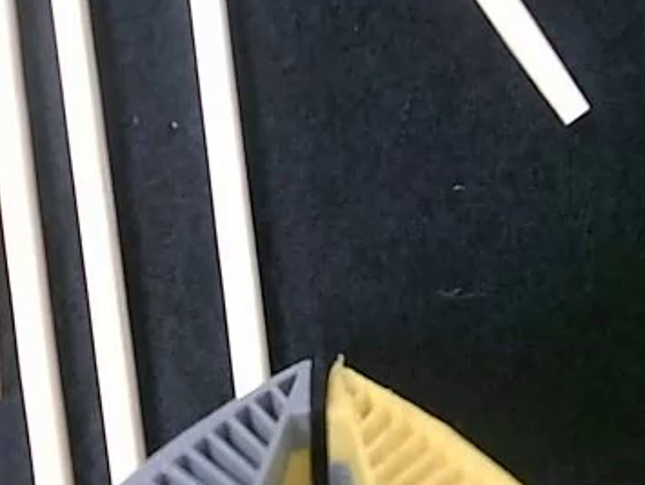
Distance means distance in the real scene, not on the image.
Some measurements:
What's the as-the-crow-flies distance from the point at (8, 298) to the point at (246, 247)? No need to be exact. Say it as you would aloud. four centimetres
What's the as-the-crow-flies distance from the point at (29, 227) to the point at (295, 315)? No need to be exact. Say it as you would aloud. five centimetres
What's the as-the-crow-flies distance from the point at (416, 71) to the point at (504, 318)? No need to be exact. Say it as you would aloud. four centimetres
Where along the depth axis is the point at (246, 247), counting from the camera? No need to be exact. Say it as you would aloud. fourteen centimetres
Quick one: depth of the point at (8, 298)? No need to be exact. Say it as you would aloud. fifteen centimetres
